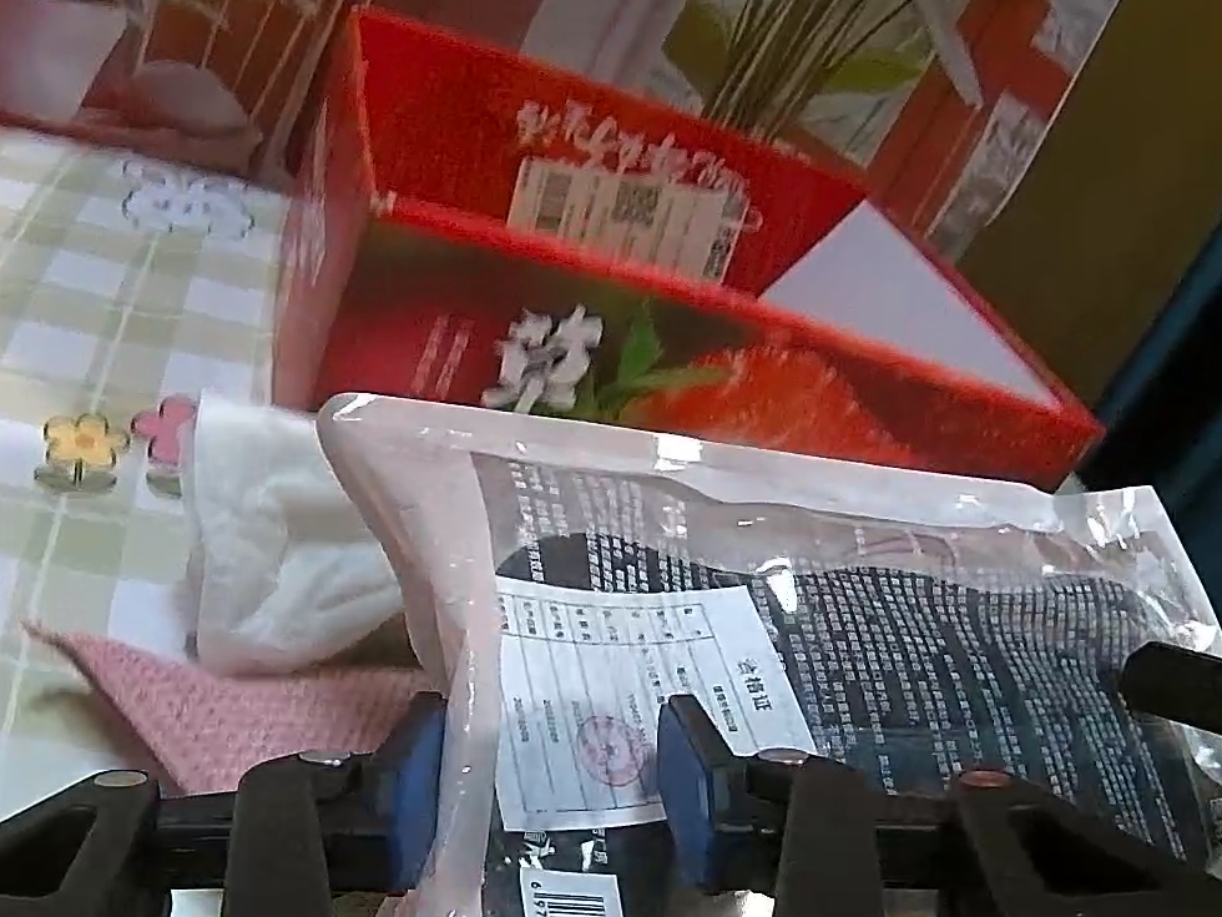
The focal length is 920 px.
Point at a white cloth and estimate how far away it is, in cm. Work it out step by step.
Location: (293, 578)
Edges: (282, 410), (301, 667)
Span in the image = sqrt((301 - 282)**2 + (667 - 410)**2) = 258 px
Actual span ~ 6.6 cm
Distance from the camera = focal length * actual span / span in the image = 920 * 6.6 / 258 = 23.5 cm
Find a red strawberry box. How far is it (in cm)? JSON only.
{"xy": [605, 195], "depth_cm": 44.4}
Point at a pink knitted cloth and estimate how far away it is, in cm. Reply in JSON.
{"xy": [203, 724], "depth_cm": 19.8}
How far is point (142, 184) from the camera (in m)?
0.428
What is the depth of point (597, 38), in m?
0.548
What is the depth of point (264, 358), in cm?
35.8
